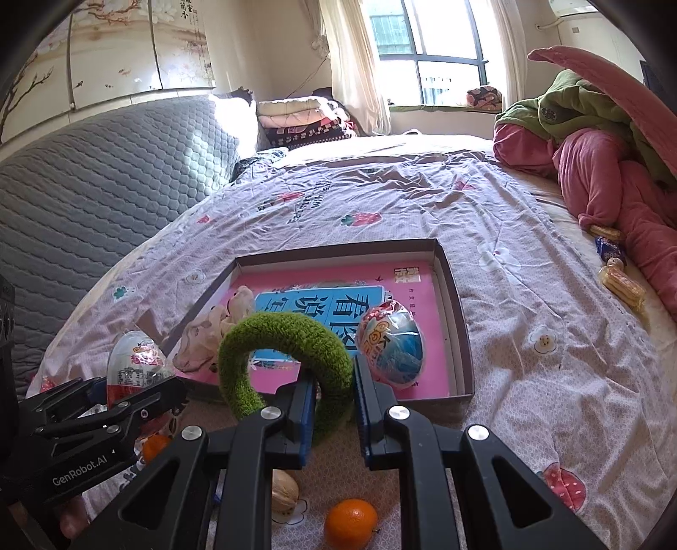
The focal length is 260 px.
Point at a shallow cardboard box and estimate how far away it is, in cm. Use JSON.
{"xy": [458, 321], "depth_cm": 20.6}
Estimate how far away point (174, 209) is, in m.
0.84
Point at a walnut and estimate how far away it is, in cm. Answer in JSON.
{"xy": [284, 490], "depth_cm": 13.4}
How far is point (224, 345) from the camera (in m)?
0.12
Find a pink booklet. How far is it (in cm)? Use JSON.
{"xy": [334, 279], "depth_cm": 33.4}
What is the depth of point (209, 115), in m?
1.03
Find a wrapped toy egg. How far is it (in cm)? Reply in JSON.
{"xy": [391, 343], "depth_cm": 16.8}
